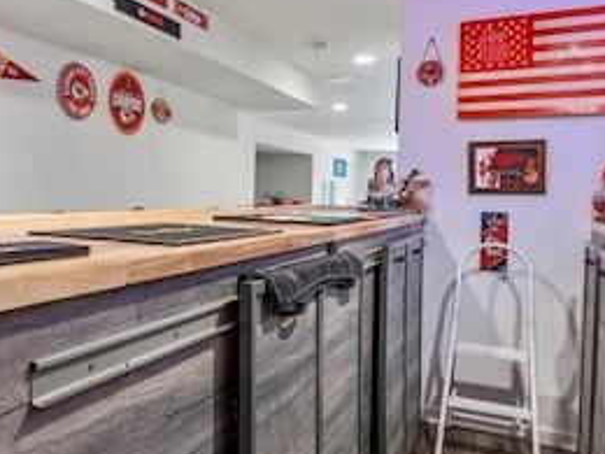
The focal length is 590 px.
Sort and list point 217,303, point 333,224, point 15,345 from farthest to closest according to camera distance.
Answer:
point 333,224 → point 217,303 → point 15,345

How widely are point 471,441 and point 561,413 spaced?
54 centimetres

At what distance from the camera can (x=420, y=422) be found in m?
3.36

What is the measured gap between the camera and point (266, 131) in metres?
8.48

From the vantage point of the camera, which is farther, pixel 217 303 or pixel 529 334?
pixel 529 334

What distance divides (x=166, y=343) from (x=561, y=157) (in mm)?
3064

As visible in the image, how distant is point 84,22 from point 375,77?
3784 millimetres

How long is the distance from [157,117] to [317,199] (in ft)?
26.1

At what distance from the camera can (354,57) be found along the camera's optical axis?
5504 millimetres

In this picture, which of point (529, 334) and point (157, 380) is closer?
point (157, 380)

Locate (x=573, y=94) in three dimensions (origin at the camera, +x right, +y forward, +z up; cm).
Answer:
(140, 344, 72)

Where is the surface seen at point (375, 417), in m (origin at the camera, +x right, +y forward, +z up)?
(0.23, 2.15, -0.66)

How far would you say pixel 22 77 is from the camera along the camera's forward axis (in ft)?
11.7

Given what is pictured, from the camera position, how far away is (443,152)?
3670 millimetres

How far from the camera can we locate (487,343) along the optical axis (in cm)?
357

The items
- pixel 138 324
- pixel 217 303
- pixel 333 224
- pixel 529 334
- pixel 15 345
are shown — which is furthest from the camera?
pixel 529 334

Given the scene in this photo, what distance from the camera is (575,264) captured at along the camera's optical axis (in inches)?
136

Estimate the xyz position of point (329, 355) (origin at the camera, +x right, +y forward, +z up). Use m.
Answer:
(0.05, 1.56, -0.32)

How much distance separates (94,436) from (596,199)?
10.4 ft

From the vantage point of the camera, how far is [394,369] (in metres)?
2.41

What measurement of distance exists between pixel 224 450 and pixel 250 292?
0.30 m

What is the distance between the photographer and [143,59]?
4243 mm
